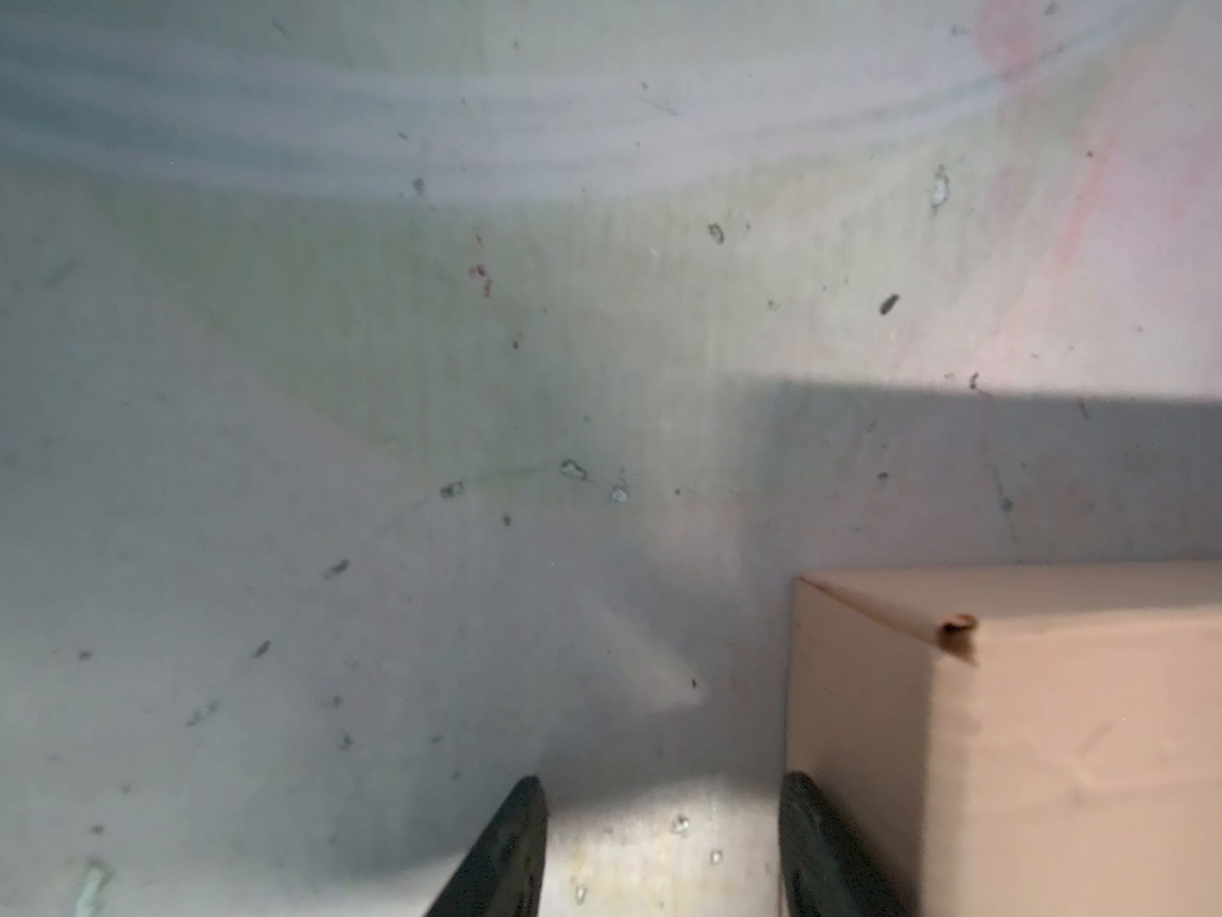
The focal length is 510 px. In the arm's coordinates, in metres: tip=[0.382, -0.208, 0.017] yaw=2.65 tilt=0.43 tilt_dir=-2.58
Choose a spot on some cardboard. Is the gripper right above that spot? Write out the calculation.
Cardboard: at (1139, 708)
Going straight down, the gripper lands at: (644, 770)
Gap right in the image ≈ 0.071 m
Gap up in the image ≈ 0.022 m
Image right, in the arm's axes = (cos(yaw), sin(yaw)) = (cos(2.65), sin(2.65)) = (-0.882, 0.472)
Image up, in the arm's axes = (-sin(yaw), cos(yaw)) = (-0.472, -0.882)
Move = gap right × image right + gap up × image up = 0.071 × (-0.882, 0.472) + 0.022 × (-0.472, -0.882) = (-0.073, 0.014) m
Goal = tip + move = (0.382, -0.208) + (-0.073, 0.014) = (0.309, -0.194) m
Distance to move = √((-0.073)² + 0.014²) = 0.074 m
Lined up (within 0.02 m)? 0.074 ≥ 0.02, so no
